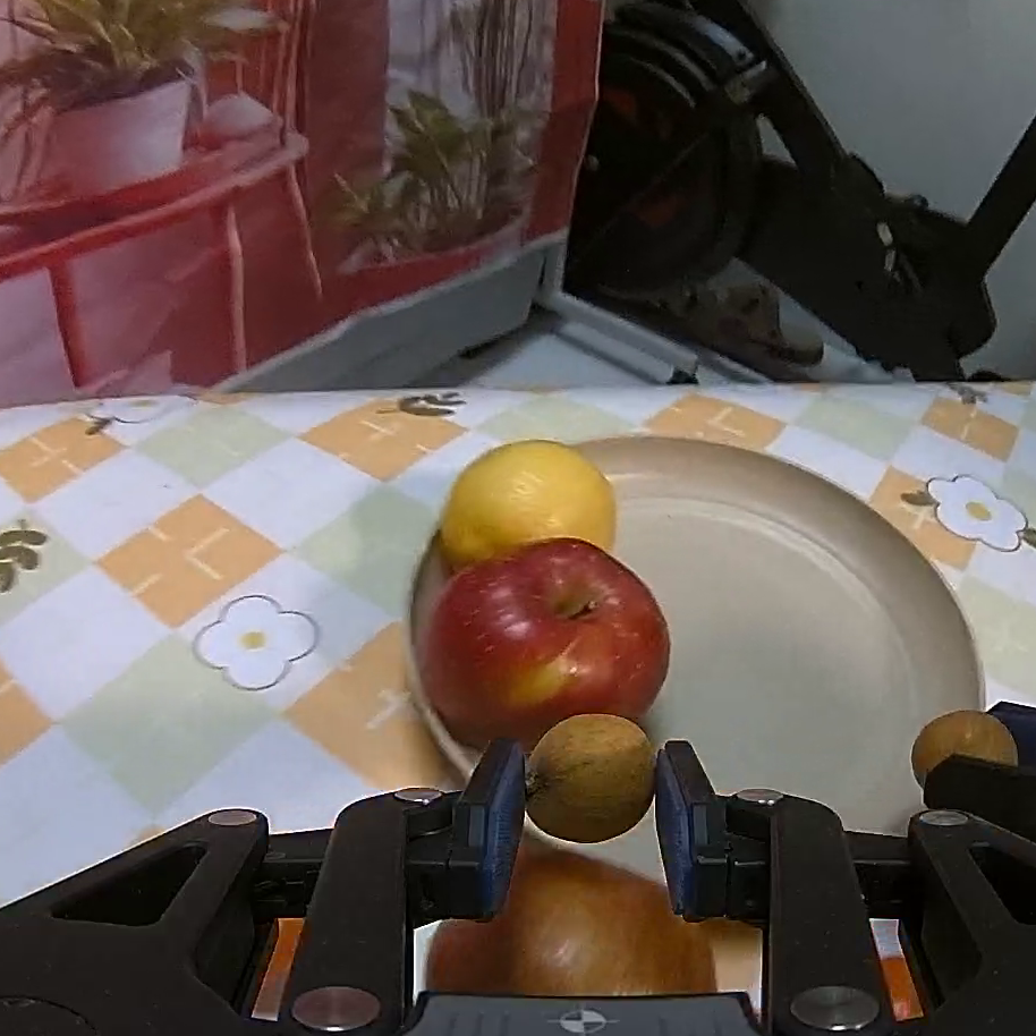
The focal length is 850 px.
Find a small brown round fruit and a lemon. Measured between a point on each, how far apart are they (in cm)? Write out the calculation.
Small brown round fruit: pixel (592, 762), depth ≈ 15.2 cm
Lemon: pixel (517, 495), depth ≈ 26.7 cm
Gap across the image ≈ 6.2 cm
Depth gap = 26.7 − 15.2 = 11.5 cm
Straight-line distance = √(gap across the image² + depth gap²) = √(6.2² + 11.5²) = 13.1 cm
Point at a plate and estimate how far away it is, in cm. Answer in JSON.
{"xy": [818, 639], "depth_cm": 30.7}
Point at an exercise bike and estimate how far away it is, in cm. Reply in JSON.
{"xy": [680, 194], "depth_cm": 123.0}
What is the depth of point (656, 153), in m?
1.196
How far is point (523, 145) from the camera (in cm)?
106.2
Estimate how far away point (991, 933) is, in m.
0.068
